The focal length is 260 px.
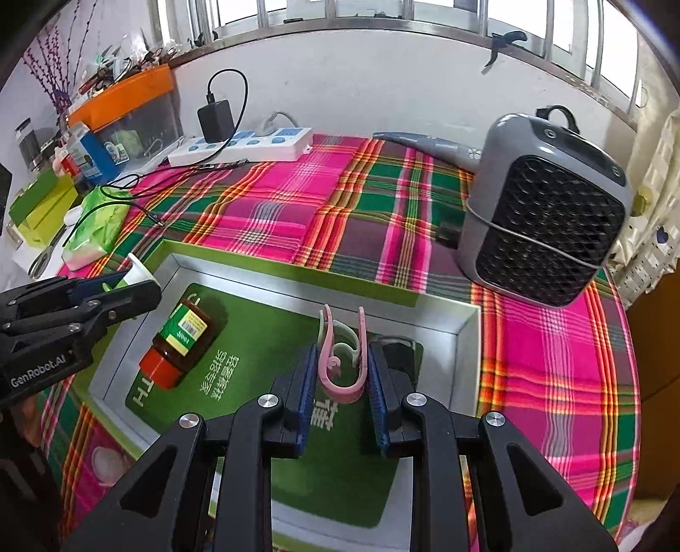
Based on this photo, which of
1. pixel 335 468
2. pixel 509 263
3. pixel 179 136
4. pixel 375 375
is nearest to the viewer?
pixel 375 375

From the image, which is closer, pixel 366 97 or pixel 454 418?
pixel 454 418

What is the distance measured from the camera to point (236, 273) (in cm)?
18.0

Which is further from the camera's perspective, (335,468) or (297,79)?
(297,79)

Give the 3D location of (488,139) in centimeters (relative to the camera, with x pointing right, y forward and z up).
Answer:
(9.0, 12.0, 8.8)

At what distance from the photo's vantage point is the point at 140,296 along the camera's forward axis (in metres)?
0.120

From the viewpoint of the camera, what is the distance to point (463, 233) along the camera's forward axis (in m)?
0.168

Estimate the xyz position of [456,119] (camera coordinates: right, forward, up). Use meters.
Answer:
(0.225, 0.388, 0.315)

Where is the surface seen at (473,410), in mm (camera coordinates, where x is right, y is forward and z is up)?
(63, 100, -59)

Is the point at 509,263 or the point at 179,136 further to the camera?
the point at 179,136

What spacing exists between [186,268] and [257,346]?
10.8 cm

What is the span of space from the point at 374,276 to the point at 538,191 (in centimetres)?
13.0

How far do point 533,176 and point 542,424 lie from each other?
155 mm

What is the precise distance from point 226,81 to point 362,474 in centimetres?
66.2

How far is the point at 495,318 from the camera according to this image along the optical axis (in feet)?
0.537

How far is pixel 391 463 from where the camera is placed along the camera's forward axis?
11.5 cm

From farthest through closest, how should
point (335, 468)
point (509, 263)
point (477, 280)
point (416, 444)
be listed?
1. point (477, 280)
2. point (509, 263)
3. point (335, 468)
4. point (416, 444)

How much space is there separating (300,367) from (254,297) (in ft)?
0.327

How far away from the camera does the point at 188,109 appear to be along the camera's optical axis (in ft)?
1.493

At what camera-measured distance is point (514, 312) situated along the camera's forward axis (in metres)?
0.168

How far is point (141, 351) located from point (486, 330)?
256 millimetres

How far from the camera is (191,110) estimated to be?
457 millimetres

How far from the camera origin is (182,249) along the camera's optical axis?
18.1cm
